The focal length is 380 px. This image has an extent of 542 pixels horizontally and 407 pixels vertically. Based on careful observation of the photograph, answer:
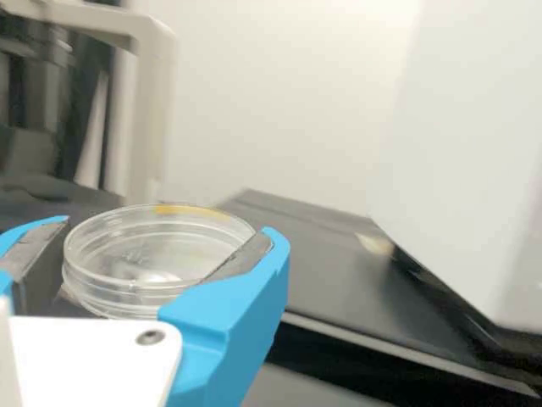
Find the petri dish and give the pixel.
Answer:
(140, 254)

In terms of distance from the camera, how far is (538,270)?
287 mm

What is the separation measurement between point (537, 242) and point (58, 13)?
0.441 metres

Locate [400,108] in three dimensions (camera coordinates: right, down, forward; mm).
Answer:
(178, -129, 528)

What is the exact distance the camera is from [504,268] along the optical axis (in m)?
0.294

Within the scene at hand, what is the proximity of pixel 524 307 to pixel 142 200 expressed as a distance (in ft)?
1.122

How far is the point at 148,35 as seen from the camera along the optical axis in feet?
1.107

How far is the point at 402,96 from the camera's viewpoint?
0.522m

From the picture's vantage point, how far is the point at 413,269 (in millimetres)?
496

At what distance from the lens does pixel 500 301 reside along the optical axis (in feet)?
0.973

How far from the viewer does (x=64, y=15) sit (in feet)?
1.131

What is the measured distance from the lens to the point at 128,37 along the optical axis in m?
0.344

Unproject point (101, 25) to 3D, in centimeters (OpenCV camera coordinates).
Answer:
(-15.1, -15.8, 34.1)
